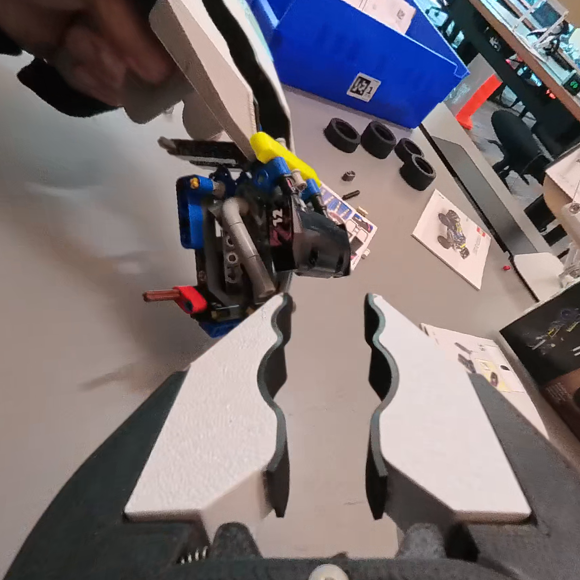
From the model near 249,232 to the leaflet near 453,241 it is thirty-six centimetres.
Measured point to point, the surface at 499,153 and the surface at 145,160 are three hundred sixty-five centimetres apart.
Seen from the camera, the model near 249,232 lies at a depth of seventeen centimetres.
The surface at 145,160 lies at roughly thirty centimetres from the camera.
